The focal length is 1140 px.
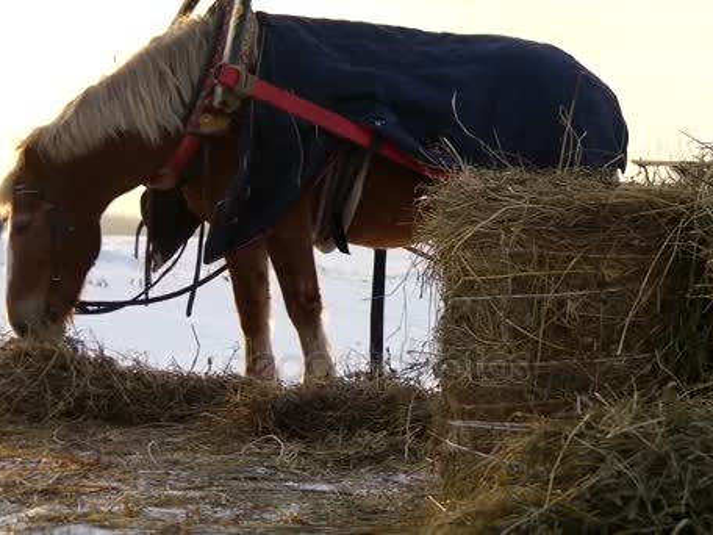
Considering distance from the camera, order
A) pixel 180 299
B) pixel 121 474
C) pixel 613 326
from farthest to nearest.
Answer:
pixel 180 299 > pixel 121 474 > pixel 613 326

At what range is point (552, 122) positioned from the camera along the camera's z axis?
15.5ft

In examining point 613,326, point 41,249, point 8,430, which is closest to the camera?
point 613,326

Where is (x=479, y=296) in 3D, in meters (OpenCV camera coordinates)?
(0.26, 0.06, 2.40)

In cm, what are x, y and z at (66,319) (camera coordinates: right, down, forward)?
(-123, 22, 486)

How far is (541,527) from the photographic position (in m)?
1.79

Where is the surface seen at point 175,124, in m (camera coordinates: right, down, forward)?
(-0.75, -0.59, 4.73)

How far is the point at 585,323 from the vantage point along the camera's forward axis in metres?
2.33

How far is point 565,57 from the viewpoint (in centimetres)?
500

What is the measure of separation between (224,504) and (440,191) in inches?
37.7

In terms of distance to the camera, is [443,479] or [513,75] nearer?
[443,479]

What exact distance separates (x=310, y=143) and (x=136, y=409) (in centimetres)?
124

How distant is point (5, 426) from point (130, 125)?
136 centimetres

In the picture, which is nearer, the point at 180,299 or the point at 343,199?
the point at 343,199

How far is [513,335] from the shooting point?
2.36 m

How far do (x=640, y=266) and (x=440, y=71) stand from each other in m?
2.60

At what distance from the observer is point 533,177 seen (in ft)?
8.19

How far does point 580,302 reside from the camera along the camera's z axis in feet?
7.60

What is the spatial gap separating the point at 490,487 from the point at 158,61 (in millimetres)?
3172

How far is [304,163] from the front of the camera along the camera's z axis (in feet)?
14.8

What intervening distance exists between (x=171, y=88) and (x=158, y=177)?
387 mm

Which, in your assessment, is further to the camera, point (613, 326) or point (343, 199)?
point (343, 199)

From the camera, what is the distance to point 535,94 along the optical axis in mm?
4769
